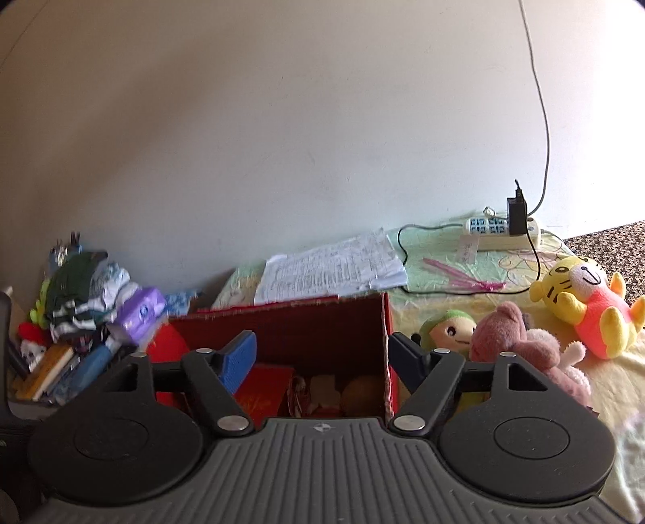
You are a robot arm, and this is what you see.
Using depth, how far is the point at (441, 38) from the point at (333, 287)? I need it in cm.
~59.6 centimeters

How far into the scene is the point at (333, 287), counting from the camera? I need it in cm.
Somewhere near 54.8 centimeters.

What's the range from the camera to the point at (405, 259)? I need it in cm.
Estimated at 59.9 centimeters.

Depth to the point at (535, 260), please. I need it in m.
Its depth is about 0.461 meters.

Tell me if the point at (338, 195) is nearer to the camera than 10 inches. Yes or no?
no

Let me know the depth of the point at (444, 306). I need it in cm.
The point at (444, 306) sits about 44.5 centimeters away.

